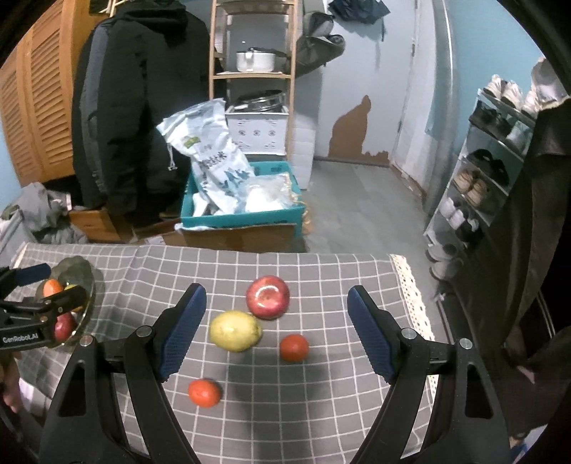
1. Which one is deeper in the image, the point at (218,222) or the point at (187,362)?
The point at (218,222) is further away.
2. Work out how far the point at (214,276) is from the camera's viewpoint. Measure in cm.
Around 42.0 cm.
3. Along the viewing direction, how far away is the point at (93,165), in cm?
It's about 54.0 cm away.
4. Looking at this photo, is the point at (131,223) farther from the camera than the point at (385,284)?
Yes.
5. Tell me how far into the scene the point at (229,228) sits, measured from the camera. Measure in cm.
60.8 cm from the camera.
